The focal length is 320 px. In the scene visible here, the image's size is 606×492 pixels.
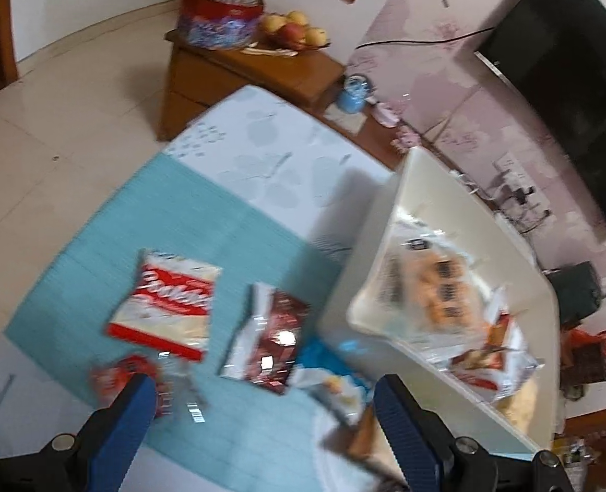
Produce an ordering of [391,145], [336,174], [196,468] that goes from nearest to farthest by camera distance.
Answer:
[196,468] → [336,174] → [391,145]

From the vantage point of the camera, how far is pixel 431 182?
365 mm

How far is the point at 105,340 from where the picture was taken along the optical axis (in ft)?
0.583

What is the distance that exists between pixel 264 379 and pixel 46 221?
99.2 cm

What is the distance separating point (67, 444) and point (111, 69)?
1814 mm

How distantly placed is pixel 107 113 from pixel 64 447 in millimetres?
1445

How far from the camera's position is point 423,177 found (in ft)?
1.198

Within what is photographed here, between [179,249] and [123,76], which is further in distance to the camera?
[123,76]

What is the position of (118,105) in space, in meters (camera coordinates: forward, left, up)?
(1.160, 0.773, 0.659)

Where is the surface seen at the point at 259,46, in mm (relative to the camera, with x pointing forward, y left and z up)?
(860, 109, 630)

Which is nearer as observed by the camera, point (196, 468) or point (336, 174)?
point (196, 468)

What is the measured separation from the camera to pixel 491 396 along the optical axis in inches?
8.30

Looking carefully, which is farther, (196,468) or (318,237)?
(318,237)

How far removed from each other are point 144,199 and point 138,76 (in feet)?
4.937

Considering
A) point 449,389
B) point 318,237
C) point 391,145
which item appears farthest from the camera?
point 391,145

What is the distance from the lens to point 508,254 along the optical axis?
375 mm

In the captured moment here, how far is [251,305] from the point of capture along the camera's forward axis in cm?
24.1

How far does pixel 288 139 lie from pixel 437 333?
0.868 feet

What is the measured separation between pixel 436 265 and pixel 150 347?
239mm

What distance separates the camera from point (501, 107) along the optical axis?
3.359 ft

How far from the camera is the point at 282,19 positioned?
2.779ft

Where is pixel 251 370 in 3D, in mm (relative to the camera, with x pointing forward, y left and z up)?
(212, 35, -87)

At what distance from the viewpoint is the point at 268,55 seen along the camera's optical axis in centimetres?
85.5
